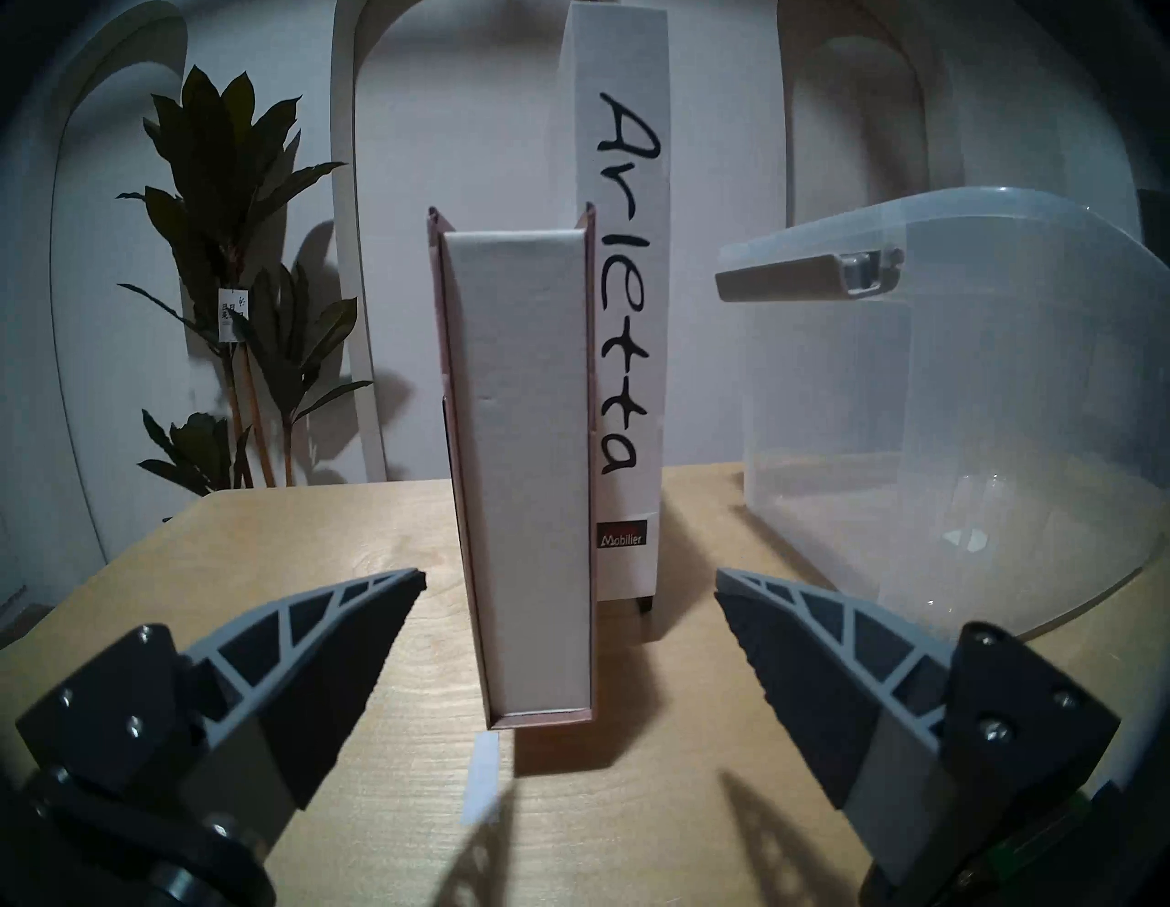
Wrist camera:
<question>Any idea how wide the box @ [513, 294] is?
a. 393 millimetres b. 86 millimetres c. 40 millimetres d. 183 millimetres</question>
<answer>c</answer>
